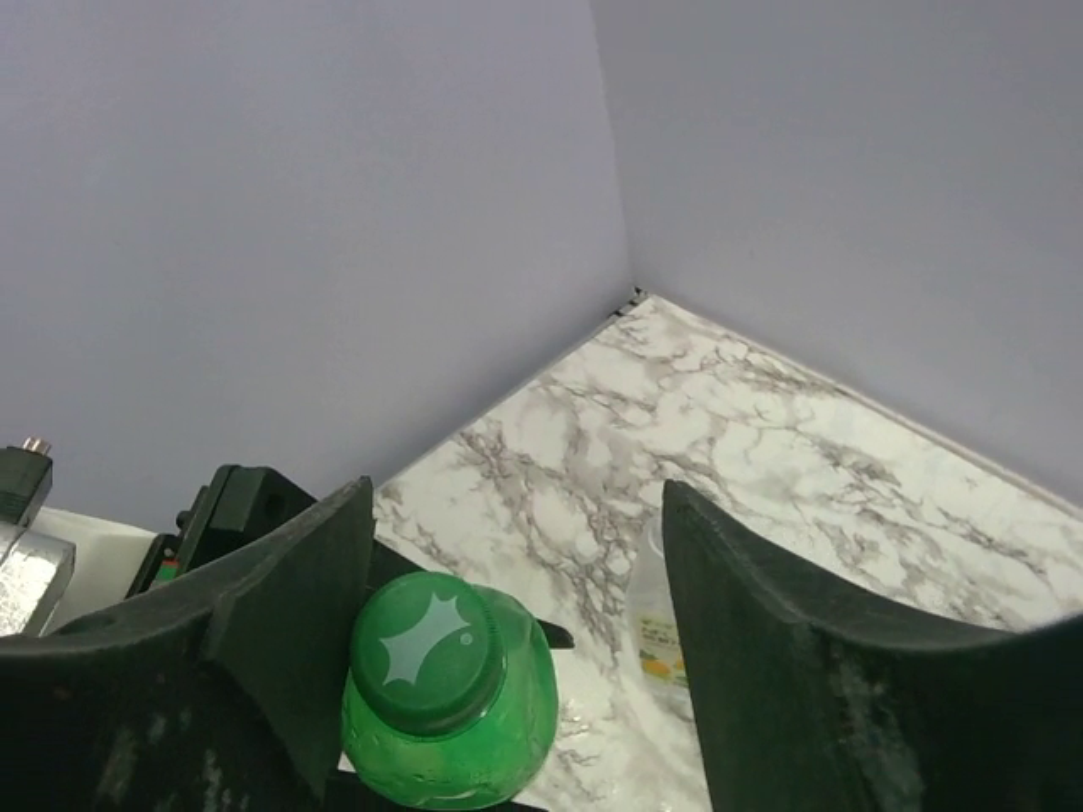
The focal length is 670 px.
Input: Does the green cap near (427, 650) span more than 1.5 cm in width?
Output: yes
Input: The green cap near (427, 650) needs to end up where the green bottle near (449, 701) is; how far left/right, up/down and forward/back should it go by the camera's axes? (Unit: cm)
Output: right by 0.5 cm, then down by 0.9 cm, then back by 0.3 cm
